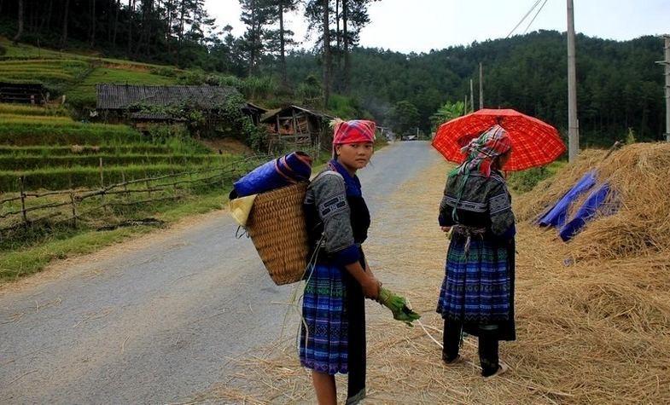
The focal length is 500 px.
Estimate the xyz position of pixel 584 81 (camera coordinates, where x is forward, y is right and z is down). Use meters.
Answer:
(55.25, 27.31, -13.28)

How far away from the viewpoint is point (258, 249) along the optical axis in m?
2.16

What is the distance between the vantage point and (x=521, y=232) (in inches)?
285

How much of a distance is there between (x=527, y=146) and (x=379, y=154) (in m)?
22.5

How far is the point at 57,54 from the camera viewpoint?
39.0 meters

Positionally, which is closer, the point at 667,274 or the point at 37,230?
the point at 667,274

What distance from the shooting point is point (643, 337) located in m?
3.43

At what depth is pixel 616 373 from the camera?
300cm

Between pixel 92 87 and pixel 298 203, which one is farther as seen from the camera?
pixel 92 87

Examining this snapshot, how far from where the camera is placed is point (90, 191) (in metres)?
10.9

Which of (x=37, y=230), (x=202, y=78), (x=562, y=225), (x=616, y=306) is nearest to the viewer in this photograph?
(x=616, y=306)

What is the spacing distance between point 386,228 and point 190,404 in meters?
5.63

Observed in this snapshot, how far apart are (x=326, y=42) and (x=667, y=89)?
22.6 meters

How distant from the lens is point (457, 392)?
2.93 m

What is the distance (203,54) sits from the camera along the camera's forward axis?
51.2 meters

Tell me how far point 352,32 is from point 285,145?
1957cm

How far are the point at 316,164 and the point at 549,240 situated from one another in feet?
53.3

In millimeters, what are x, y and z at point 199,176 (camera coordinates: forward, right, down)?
(14188, -3819, -721)

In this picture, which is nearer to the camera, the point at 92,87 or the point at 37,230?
the point at 37,230

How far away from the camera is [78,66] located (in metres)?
35.1

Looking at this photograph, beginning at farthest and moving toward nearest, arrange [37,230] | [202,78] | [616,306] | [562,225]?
[202,78] > [37,230] > [562,225] > [616,306]

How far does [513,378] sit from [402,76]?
79657 mm

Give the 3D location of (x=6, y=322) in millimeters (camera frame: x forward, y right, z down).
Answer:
(4410, -2875, 1053)
